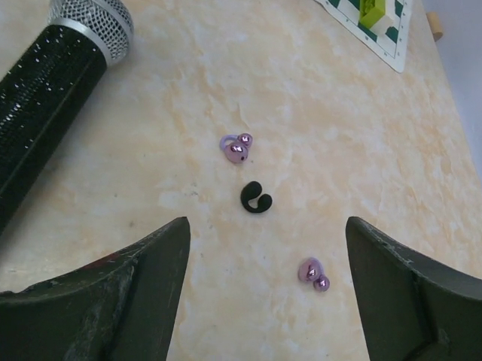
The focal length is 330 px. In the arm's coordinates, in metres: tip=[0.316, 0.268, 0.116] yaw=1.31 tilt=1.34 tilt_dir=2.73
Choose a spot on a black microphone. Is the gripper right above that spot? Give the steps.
Black microphone: at (11, 133)
Going straight down, the gripper lands at: (190, 263)
Gap right in the image: about -0.113 m
Gap up in the image: about 0.051 m
Image right, in the arm's axes = (cos(yaw), sin(yaw)) = (cos(1.31), sin(1.31)) = (0.258, 0.966)
Image up, in the arm's axes = (-sin(yaw), cos(yaw)) = (-0.966, 0.258)
Move = gap right * image right + gap up * image up = -0.113 * (0.258, 0.966) + 0.051 * (-0.966, 0.258) = (-0.078, -0.096) m
Target = tip + move = (0.316, 0.268) + (-0.078, -0.096) = (0.238, 0.172) m
Distance to move = sqrt((-0.078)^2 + (-0.096)^2) = 0.124 m
Lined up (within 0.02 m)? 0.124 >= 0.02, so no
